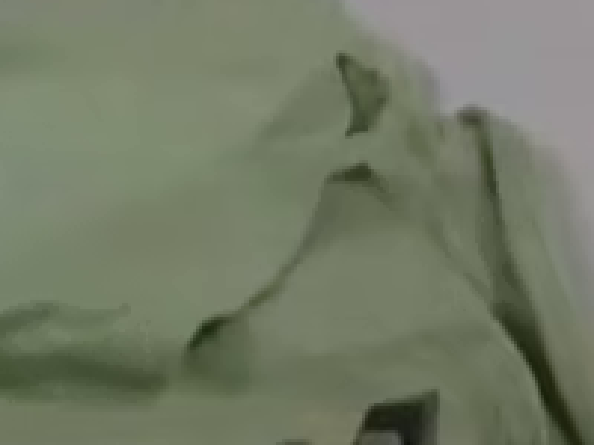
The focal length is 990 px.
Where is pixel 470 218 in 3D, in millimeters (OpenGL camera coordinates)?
(61, 1, -340)

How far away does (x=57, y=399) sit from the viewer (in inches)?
11.38

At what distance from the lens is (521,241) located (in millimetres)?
320

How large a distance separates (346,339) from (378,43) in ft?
0.70

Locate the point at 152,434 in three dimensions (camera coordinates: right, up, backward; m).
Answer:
(-0.035, -0.055, -0.273)

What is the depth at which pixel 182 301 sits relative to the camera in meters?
0.31

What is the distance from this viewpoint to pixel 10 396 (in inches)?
11.52

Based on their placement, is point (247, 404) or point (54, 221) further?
point (54, 221)

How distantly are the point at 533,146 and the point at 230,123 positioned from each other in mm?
122

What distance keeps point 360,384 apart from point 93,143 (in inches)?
6.39

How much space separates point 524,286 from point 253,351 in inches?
3.31

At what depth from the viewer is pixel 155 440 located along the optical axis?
0.885 ft

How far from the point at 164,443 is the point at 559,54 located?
11.40 inches

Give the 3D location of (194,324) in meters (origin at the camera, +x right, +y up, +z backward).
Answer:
(-0.027, -0.029, -0.298)

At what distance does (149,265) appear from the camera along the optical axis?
0.33 metres

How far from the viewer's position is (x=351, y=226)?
0.34 meters

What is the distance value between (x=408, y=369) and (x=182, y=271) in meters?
0.08

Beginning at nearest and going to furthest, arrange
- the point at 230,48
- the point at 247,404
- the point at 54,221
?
1. the point at 247,404
2. the point at 54,221
3. the point at 230,48

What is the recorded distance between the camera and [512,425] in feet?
0.88

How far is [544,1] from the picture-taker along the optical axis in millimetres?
514

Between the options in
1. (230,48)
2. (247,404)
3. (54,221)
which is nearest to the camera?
(247,404)
